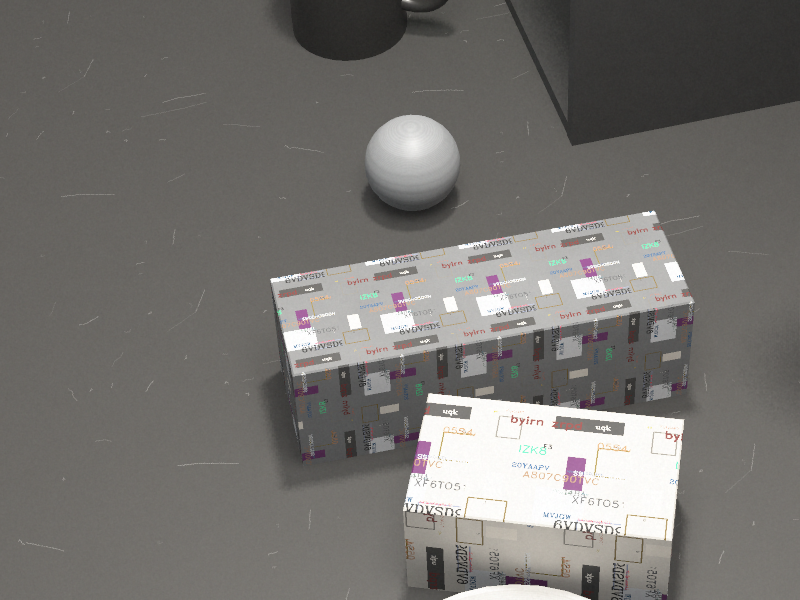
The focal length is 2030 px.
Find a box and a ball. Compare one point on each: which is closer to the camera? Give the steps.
Box: pixel (542, 499), depth ≈ 97.8 cm
Ball: pixel (412, 162), depth ≈ 117.3 cm
Compare the depths: 97.8 < 117.3
Answer: box
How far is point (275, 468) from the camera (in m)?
1.080
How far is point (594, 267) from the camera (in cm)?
107.2
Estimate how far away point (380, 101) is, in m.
1.286
